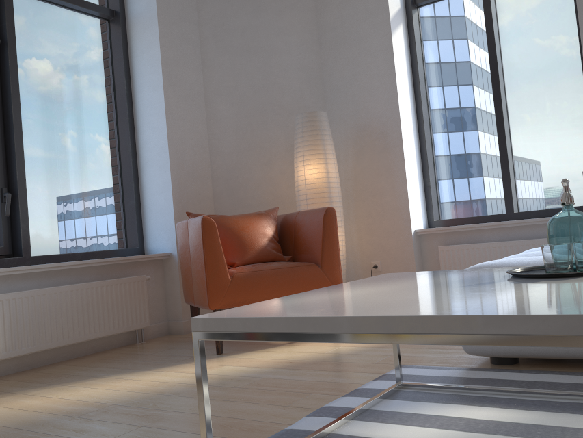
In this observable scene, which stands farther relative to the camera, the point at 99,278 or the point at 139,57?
the point at 139,57

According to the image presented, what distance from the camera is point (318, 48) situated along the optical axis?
5048 millimetres

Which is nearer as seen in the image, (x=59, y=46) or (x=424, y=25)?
(x=59, y=46)

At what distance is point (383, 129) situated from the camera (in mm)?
4747

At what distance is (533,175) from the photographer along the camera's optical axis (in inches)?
180

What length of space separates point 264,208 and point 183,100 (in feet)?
3.46

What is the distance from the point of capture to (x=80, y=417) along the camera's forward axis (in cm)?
235

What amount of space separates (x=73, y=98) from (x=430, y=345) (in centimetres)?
302

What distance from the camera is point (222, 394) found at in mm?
2507

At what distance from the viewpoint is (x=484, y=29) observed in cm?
475

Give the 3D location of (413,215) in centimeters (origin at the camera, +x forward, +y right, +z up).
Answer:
(468, 94, 2)

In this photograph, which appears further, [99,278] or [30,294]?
[99,278]

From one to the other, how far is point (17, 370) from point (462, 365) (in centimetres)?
247

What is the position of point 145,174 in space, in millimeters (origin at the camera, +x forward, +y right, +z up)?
(4597, -1112, 341)

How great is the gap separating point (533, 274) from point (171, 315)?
3298mm

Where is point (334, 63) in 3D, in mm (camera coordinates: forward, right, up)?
(4974, 354, 1280)

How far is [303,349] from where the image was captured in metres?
3.37

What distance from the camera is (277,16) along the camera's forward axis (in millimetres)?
4995

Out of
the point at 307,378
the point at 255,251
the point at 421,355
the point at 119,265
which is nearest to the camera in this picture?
the point at 307,378

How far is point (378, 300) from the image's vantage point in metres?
1.44

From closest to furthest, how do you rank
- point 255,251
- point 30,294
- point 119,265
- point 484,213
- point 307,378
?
point 307,378
point 30,294
point 255,251
point 119,265
point 484,213

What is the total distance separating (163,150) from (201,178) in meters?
0.39

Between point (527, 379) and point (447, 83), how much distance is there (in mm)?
3187
